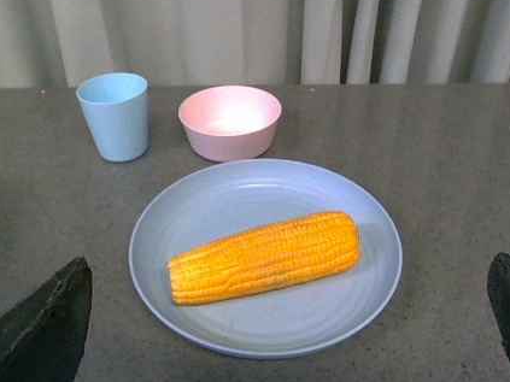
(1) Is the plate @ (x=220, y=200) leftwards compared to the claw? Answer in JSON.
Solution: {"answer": true}
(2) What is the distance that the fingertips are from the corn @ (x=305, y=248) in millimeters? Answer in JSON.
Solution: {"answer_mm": 276}
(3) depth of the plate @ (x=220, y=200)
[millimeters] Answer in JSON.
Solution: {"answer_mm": 476}
